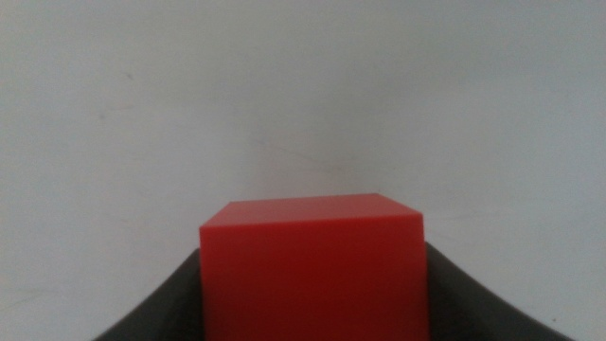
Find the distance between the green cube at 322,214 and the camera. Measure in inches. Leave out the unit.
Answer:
not in frame
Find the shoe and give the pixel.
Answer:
not in this picture
I need to know: is the red cube at 312,270 over 2.4 in from the camera? True or false?
Answer:
true
